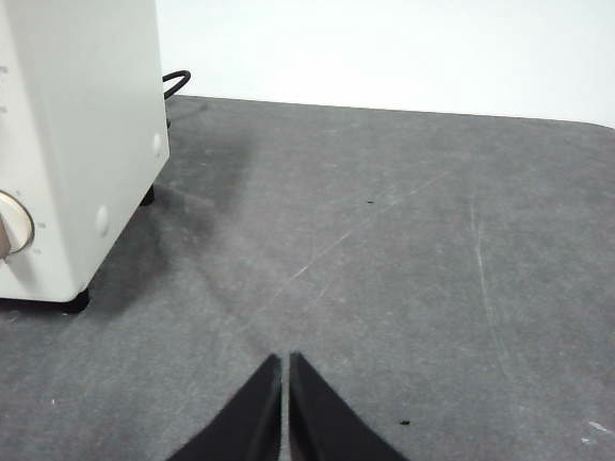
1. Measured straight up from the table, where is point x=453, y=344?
about 0.000 m
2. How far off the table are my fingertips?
about 0.114 m
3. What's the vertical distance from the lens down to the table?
about 0.208 m
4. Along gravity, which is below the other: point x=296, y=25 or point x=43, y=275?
point x=43, y=275
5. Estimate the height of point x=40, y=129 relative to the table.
about 0.127 m
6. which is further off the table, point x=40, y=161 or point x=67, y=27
point x=67, y=27
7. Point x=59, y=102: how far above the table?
about 0.133 m
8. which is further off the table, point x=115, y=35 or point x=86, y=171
point x=115, y=35
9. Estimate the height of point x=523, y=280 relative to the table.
about 0.000 m
